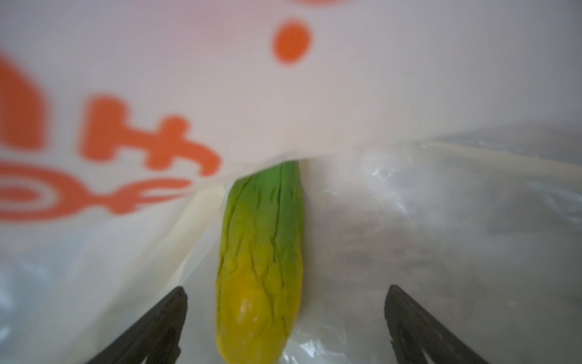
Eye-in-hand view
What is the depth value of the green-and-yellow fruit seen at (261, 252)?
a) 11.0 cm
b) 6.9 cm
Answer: a
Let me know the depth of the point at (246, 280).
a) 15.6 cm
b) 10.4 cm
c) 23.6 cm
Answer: b
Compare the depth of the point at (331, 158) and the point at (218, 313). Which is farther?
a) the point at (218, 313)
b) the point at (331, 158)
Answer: b
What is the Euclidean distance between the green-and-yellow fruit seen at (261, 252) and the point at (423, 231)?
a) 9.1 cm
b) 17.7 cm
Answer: a
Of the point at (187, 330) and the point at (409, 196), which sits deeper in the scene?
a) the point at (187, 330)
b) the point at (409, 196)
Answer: a
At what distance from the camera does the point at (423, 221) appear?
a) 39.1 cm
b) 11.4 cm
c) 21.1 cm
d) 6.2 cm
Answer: b
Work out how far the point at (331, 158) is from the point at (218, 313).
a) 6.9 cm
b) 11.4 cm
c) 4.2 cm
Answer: b
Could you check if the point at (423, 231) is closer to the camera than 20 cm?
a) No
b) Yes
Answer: b
